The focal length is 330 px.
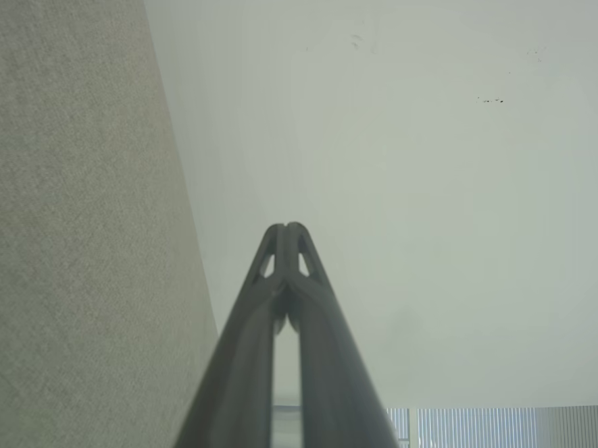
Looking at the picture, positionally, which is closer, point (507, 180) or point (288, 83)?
point (288, 83)

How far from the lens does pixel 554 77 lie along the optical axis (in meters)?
0.529

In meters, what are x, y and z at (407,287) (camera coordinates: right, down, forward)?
(0.276, 0.162, 0.846)

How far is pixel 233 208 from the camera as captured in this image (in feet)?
2.326

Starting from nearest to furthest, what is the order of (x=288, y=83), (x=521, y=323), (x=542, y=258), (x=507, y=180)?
(x=288, y=83), (x=507, y=180), (x=542, y=258), (x=521, y=323)

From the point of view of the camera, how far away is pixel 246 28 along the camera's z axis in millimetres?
499

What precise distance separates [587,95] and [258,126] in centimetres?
57.7

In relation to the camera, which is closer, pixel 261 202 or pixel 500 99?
pixel 500 99

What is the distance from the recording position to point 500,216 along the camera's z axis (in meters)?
0.703

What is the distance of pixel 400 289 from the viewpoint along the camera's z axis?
2.789 feet

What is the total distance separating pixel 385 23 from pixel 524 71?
9.81 inches

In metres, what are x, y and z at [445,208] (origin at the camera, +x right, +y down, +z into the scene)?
(0.309, -0.032, 0.695)

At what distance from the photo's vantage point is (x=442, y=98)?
0.558 metres

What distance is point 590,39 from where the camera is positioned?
19.24 inches

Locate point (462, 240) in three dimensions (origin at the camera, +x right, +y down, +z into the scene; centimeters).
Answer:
(36.9, 3.7, 74.6)

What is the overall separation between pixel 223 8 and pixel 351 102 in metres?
0.251

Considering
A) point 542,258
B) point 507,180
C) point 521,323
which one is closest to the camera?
point 507,180

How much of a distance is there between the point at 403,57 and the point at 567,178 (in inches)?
16.84

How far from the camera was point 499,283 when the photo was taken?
82.3 cm

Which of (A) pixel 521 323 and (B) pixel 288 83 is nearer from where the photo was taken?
(B) pixel 288 83

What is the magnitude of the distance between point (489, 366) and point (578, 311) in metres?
0.309

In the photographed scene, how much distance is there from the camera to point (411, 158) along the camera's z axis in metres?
0.629

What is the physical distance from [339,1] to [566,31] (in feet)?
1.182
